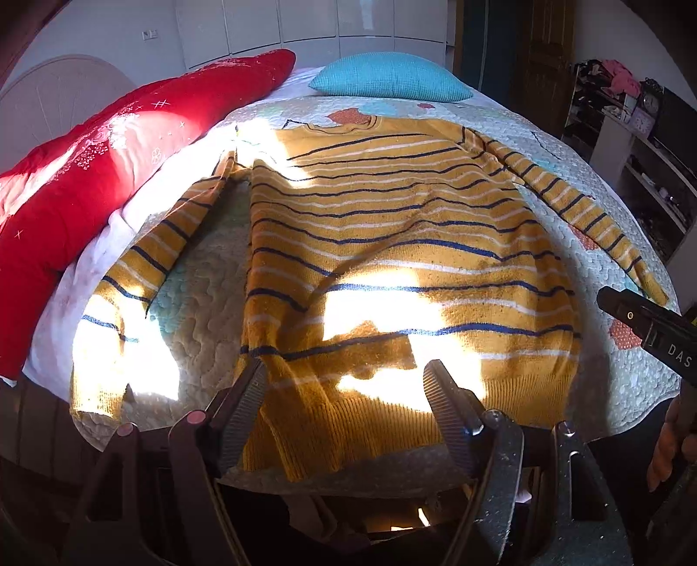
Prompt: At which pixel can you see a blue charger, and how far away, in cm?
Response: This photo doesn't show any blue charger.

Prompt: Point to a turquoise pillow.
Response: (388, 79)

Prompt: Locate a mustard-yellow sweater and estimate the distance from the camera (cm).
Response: (392, 244), 21.1 cm

